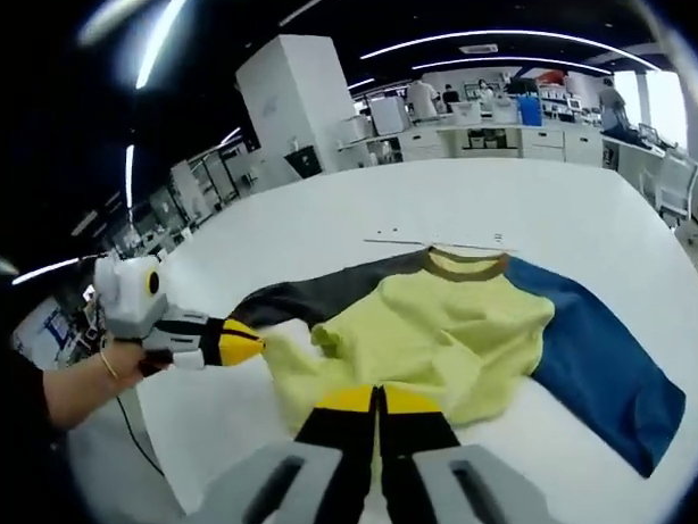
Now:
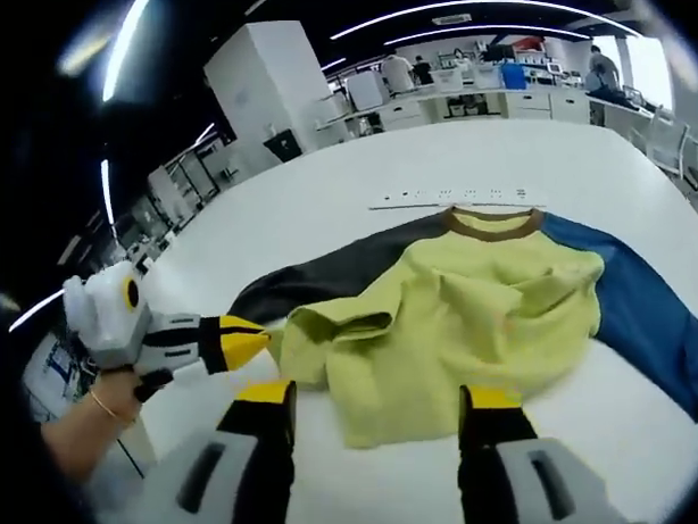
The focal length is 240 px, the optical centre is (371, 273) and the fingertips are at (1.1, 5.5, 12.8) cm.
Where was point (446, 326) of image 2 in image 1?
[397, 355]
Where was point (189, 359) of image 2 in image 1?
[190, 347]
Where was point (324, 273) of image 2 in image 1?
[313, 293]
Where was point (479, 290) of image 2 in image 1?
[434, 325]
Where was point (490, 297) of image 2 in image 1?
[442, 332]
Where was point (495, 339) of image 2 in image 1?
[437, 371]
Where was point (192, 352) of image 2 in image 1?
[194, 342]
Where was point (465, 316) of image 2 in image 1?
[417, 348]
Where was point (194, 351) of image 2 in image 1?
[196, 342]
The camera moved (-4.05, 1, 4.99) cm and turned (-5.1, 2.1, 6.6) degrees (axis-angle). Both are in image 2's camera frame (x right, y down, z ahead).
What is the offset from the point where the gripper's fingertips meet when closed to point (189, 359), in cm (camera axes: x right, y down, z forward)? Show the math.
In image 1: (190, 347)
Lens distortion: too large to triangulate
Depth: about 14.1 cm
Right of the camera: about -14.5 cm
Down from the camera: about 6.9 cm
Offset = (right, down, depth) - fingertips = (-14.5, 6.9, 14.1) - (1.1, 5.5, 12.8) = (-15.6, 1.4, 1.3) cm
If I closed now, would that point be between the fingertips? no
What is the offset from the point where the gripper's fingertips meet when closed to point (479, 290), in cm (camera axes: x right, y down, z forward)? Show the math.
In image 1: (434, 325)
Lens distortion: too large to triangulate
Depth: about 16.3 cm
Right of the camera: about 7.9 cm
Down from the camera: about 1.3 cm
Offset = (right, down, depth) - fingertips = (7.9, 1.3, 16.3) - (1.1, 5.5, 12.8) = (6.8, -4.2, 3.5) cm
If I closed now, would that point be between the fingertips? no
